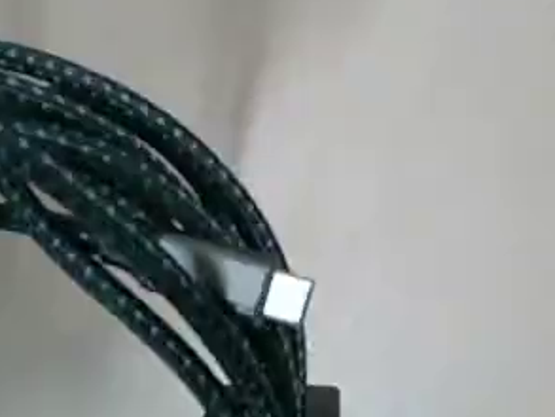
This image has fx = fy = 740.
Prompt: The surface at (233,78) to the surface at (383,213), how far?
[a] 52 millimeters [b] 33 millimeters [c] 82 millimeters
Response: c

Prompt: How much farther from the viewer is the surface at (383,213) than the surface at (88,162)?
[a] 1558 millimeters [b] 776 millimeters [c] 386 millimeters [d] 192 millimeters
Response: d

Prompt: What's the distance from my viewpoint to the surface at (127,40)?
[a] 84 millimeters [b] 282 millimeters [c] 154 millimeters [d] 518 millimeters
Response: b

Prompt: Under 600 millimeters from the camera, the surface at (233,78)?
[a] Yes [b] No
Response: a

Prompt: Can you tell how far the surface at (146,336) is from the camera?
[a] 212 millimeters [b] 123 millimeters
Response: b

